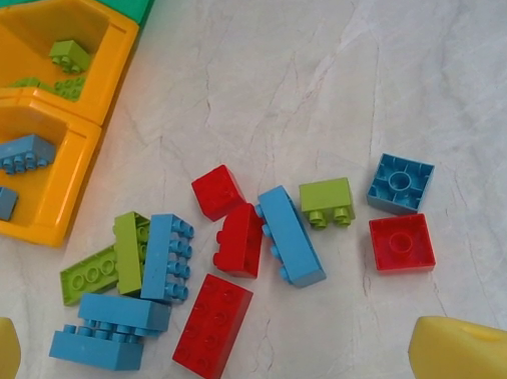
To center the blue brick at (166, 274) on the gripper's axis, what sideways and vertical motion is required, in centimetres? 3.2 left, 10.6 down
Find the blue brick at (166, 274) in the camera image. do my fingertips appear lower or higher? lower
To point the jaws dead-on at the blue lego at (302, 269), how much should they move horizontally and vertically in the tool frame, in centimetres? 5.6 right, 7.8 down
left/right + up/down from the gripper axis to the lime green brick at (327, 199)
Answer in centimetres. 7.5 right, 4.4 down
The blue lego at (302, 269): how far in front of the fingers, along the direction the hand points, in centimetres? 12.9
